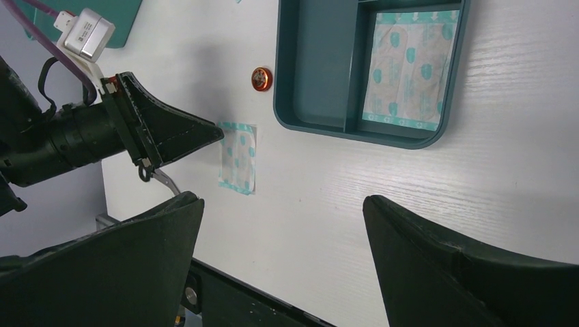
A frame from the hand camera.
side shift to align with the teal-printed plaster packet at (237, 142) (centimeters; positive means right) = -6
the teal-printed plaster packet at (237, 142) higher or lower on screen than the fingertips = higher
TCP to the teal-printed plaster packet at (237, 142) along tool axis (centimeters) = 17
